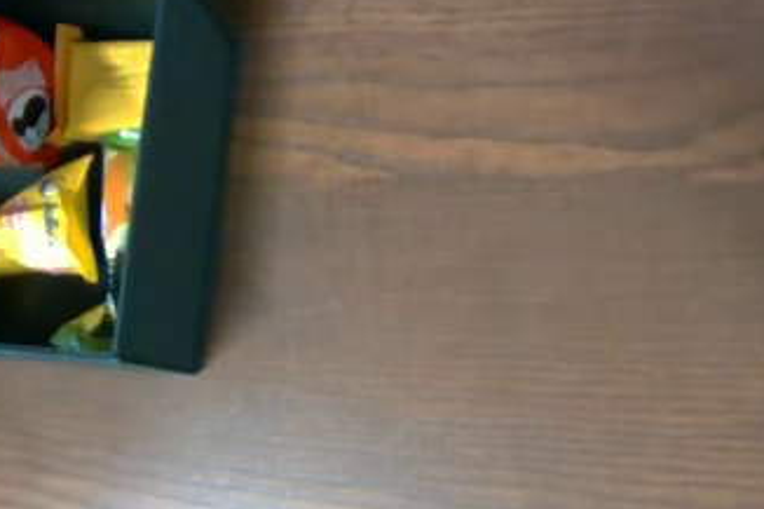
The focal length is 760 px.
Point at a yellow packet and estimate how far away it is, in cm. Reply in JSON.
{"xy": [101, 85], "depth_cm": 38.2}
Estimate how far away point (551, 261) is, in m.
0.36
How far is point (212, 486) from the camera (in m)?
0.38
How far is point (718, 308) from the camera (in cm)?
34.2
